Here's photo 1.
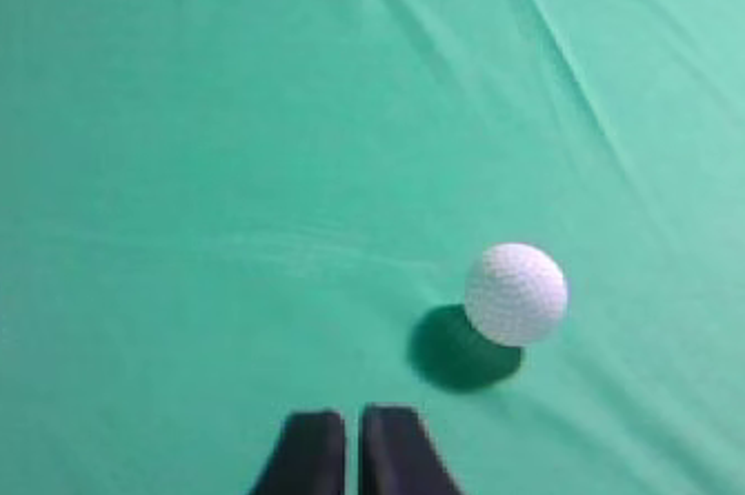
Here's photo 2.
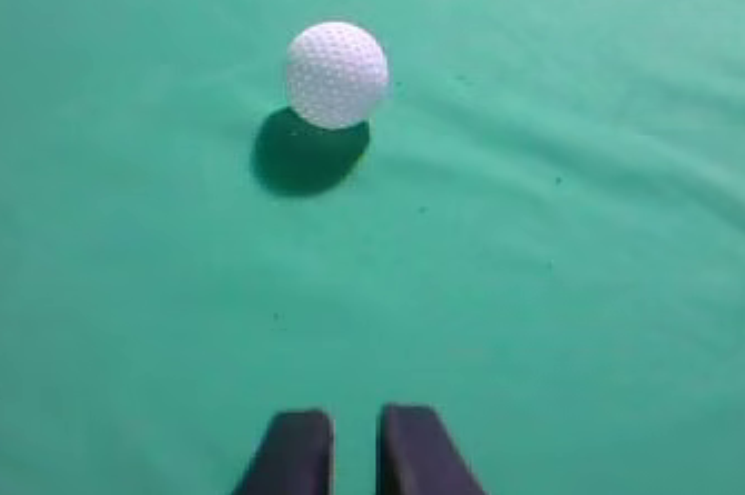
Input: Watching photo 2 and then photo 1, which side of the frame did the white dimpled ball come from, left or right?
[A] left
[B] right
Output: [A] left
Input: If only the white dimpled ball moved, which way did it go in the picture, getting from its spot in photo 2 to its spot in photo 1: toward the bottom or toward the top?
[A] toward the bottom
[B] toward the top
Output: [A] toward the bottom
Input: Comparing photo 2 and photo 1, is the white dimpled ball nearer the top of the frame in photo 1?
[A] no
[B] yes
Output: [A] no
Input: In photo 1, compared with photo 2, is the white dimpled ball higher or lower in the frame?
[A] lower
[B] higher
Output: [A] lower
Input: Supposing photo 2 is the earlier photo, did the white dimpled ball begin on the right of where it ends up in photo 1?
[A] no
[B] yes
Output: [A] no
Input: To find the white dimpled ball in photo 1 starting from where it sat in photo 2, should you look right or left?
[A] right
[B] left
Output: [A] right
